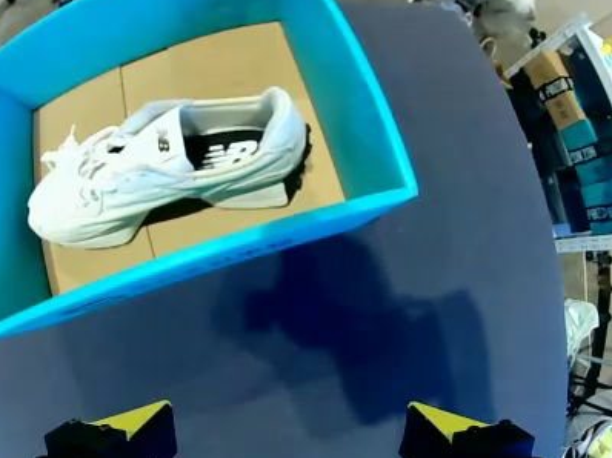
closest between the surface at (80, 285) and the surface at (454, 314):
the surface at (80, 285)
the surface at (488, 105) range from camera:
401 millimeters
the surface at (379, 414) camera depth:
319 millimeters
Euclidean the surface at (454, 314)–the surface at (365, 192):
190 millimeters
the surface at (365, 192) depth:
285 millimeters
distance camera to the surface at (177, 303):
310 millimeters
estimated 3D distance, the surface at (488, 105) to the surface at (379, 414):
448 millimeters
